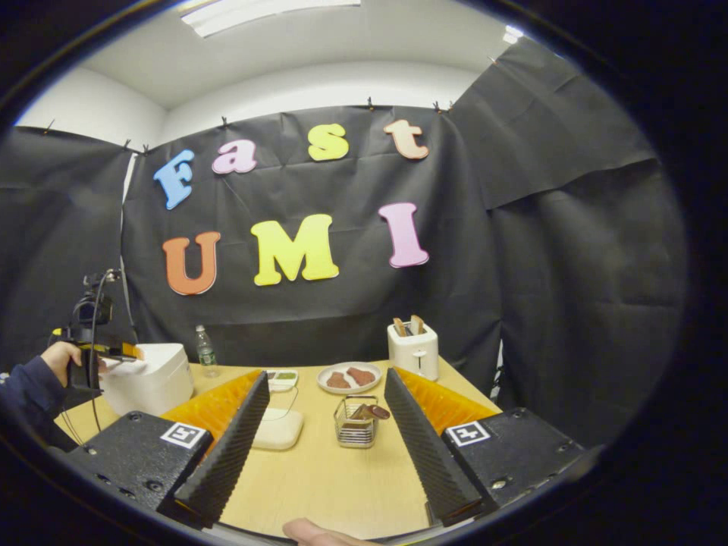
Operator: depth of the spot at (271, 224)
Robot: That's 98.6 centimeters.
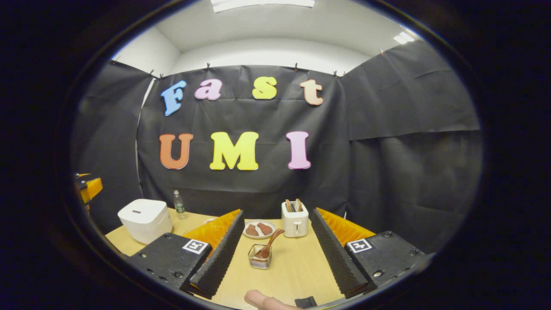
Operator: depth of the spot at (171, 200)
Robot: That's 80.1 centimeters.
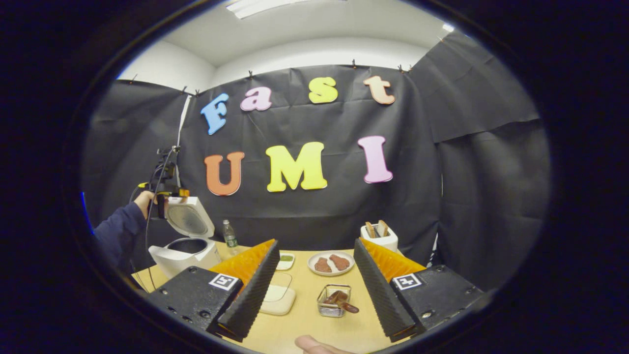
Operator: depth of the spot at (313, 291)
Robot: That's 42.5 centimeters.
